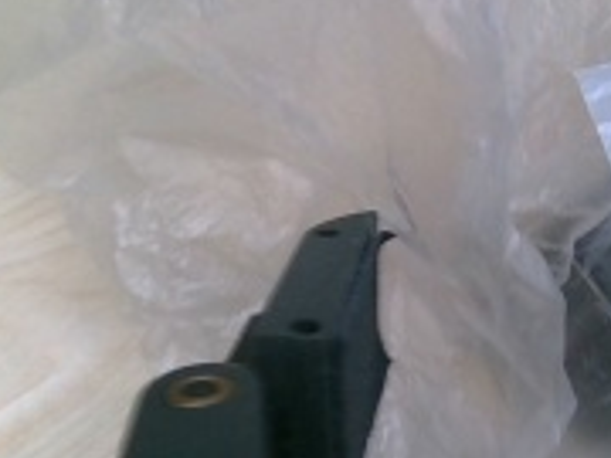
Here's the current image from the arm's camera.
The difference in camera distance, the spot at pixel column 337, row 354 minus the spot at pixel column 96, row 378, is -9.8cm.
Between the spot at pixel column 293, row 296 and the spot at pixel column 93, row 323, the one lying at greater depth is the spot at pixel column 93, row 323.
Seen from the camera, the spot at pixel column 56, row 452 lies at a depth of 16.8cm.
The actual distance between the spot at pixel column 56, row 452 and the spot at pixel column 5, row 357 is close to 2.5cm.
